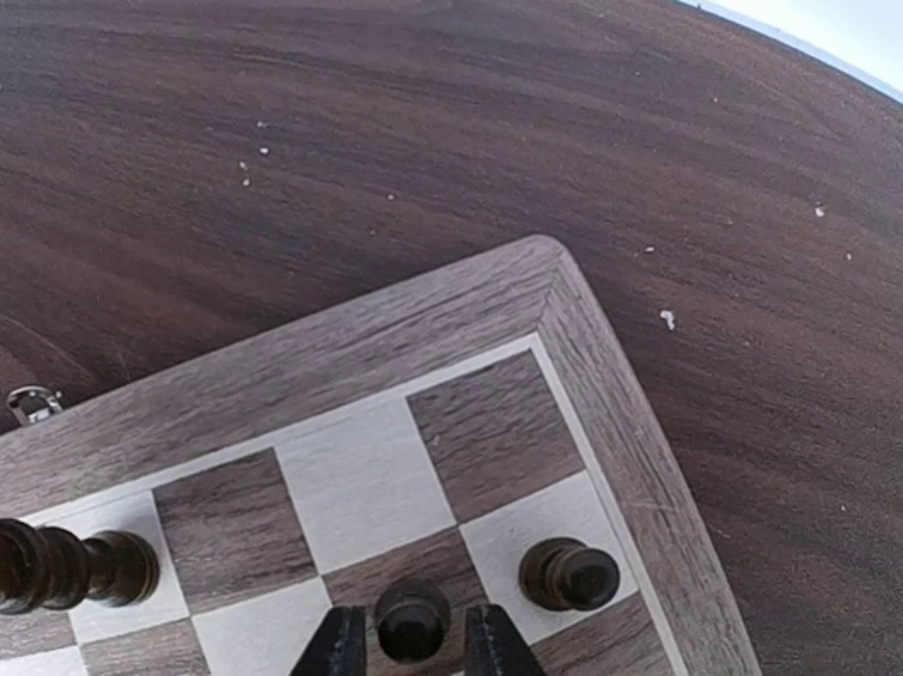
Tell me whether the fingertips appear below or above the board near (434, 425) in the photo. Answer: below
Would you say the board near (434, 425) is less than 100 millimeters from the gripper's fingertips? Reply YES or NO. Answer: YES
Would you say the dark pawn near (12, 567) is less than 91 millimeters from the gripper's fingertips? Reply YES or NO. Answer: YES
